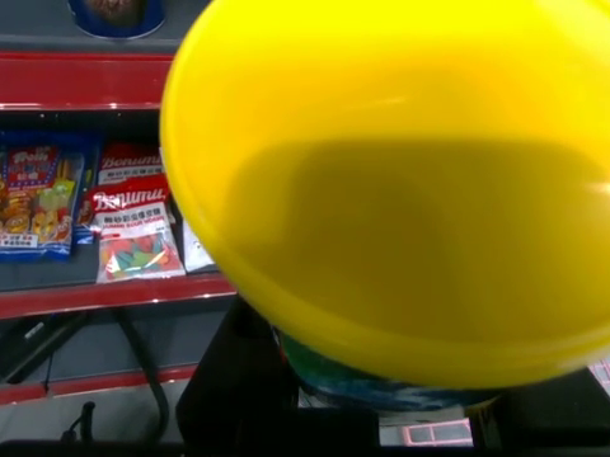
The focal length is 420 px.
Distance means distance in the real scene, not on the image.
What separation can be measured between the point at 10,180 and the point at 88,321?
45.0 centimetres

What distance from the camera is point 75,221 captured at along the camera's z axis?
686 millimetres

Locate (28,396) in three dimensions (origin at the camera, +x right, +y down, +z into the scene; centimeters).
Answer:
(-60.8, 37.3, 97.3)

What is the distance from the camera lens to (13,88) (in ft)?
1.098

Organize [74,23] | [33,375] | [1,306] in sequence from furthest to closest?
[33,375] → [1,306] → [74,23]

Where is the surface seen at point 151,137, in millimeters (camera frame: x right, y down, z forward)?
(-281, -167, 795)

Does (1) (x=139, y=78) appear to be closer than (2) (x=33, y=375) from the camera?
Yes

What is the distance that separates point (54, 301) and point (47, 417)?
477 millimetres

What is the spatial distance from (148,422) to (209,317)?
10.27 inches

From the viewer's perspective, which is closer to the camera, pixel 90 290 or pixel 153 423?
pixel 90 290

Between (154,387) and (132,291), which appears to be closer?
(132,291)

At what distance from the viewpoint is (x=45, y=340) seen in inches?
38.34

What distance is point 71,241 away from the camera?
2.190 ft

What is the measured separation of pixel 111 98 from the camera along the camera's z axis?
1.137 ft

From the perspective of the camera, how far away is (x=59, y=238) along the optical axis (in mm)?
662

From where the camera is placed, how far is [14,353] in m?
0.950

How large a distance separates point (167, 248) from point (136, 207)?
80 mm

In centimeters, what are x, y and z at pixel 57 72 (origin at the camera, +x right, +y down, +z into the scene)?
(-18.7, -11.8, 33.2)

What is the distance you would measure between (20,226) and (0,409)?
0.562 metres

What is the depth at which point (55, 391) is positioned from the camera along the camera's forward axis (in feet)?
3.210

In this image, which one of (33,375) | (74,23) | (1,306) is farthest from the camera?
(33,375)

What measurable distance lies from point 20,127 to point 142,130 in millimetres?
191

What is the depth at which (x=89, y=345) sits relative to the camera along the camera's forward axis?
1008 millimetres
